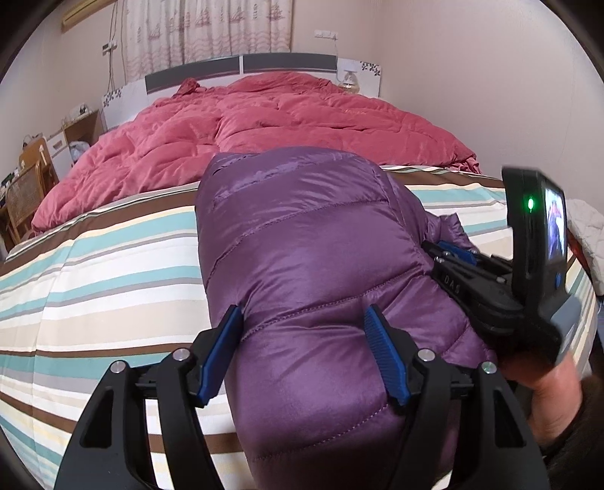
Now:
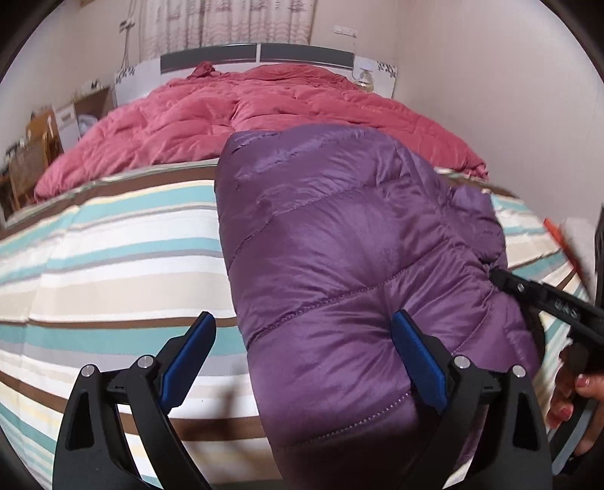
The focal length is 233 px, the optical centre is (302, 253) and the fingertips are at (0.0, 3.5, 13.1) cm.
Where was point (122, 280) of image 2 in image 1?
[116, 311]
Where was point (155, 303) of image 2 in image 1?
[144, 332]
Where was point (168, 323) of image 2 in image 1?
[156, 349]
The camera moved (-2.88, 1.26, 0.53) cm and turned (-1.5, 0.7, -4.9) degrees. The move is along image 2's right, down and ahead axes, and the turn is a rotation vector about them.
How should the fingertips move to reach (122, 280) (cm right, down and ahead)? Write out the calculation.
In image 1: (116, 311)
Lens distortion: too large to triangulate
Estimated depth ≈ 17.6 cm
Right of the camera ≈ -17.6 cm
Down from the camera ≈ 2.7 cm
Offset = (right, down, depth) − fingertips = (-17.6, 2.7, 17.6) − (0.0, 3.5, 13.1) = (-17.6, -0.8, 4.5) cm
Would the fingertips close on that exact spot? no
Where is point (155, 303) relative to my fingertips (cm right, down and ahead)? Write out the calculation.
In image 1: (144, 332)
Lens distortion: too large to triangulate
Estimated depth ≈ 16.9 cm
Right of the camera ≈ -12.7 cm
Down from the camera ≈ 4.4 cm
Offset = (right, down, depth) − fingertips = (-12.7, 4.4, 16.9) − (0.0, 3.5, 13.1) = (-12.7, 0.9, 3.8) cm
Would the fingertips close on that exact spot? no
